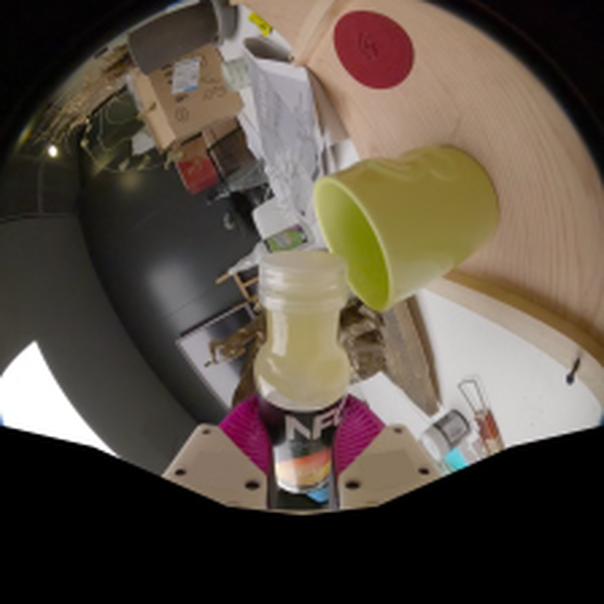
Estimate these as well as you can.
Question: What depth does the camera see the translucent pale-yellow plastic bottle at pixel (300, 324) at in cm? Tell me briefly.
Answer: Roughly 8.9 cm from the viewpoint.

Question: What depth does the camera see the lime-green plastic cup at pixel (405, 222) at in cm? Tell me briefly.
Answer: Roughly 8.5 cm from the viewpoint.

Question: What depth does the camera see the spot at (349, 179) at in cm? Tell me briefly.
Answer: Roughly 9.1 cm from the viewpoint.

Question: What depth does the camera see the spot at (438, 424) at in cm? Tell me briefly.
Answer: Roughly 25.7 cm from the viewpoint.

